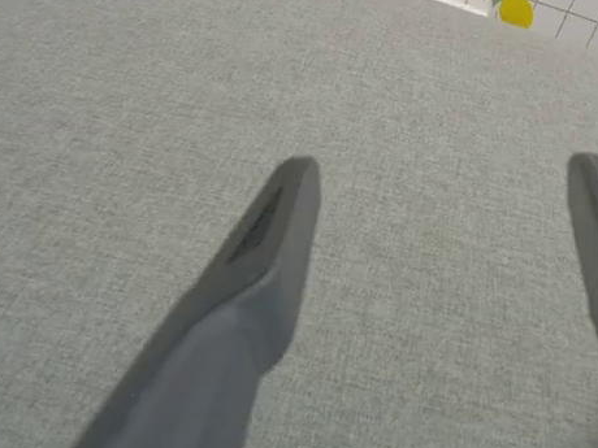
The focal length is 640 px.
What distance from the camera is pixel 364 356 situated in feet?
0.671

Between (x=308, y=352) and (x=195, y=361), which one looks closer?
(x=195, y=361)

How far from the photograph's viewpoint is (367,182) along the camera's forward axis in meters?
0.256

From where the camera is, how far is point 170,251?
0.225 meters

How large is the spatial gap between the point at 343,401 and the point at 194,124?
130 millimetres

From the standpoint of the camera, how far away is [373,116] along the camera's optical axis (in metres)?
0.286

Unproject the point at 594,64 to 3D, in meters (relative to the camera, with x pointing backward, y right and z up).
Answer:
(-0.362, 0.179, 0.096)

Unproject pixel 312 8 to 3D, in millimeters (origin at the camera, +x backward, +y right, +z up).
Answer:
(-351, 7, 120)

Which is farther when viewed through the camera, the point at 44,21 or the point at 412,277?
the point at 44,21

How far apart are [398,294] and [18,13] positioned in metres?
0.231

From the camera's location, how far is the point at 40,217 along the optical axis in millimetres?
231

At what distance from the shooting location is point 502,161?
10.96 inches

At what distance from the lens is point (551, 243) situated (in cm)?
24.7

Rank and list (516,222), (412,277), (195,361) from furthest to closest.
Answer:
(516,222)
(412,277)
(195,361)

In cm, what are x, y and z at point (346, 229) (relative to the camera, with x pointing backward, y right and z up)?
(-23.8, 1.7, -0.2)

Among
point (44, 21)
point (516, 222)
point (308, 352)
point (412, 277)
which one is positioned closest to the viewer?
point (308, 352)

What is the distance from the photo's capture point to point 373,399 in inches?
7.73

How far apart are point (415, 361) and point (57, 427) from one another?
99 mm

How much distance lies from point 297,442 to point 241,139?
0.124 metres

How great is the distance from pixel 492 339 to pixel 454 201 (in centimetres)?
6.3

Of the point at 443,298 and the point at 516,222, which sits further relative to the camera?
the point at 516,222

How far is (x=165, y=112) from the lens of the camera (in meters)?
0.273

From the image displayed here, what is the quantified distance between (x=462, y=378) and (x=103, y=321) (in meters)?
0.109
